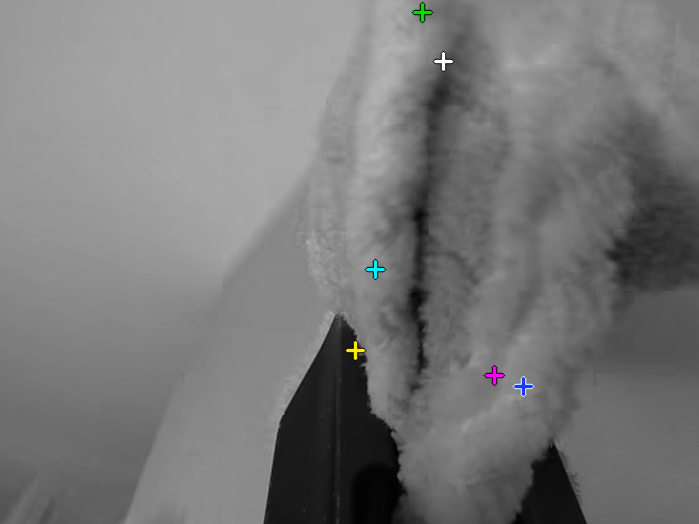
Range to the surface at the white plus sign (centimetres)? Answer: The range from the camera to the surface at the white plus sign is 5.9 cm.
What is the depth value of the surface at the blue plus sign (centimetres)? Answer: The range from the camera to the surface at the blue plus sign is 5.6 cm.
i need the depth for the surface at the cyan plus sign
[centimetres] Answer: Along the camera's viewing axis, the surface at the cyan plus sign is 5.8 cm out.
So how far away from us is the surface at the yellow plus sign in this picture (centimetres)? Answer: The camera sees the surface at the yellow plus sign at a depth of 6.4 cm.
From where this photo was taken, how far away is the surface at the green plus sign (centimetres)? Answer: The surface at the green plus sign has a depth from the camera of 5.9 cm.
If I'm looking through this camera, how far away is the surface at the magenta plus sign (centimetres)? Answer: Measured from the camera, the surface at the magenta plus sign is 5.6 cm away.
